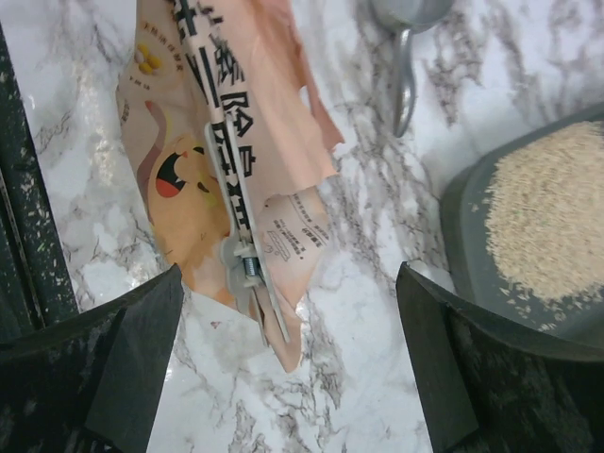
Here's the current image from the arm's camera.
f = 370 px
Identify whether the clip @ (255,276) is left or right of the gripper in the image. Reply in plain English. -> The lateral correction needed for the clip @ (255,276) is to the left.
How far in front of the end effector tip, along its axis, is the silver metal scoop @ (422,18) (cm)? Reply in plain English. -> Depth-wise, along the approach, the silver metal scoop @ (422,18) lies in front of the fingers by 28.0 cm.
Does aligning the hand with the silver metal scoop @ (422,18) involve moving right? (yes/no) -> yes
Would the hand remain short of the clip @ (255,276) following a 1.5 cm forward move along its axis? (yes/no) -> yes
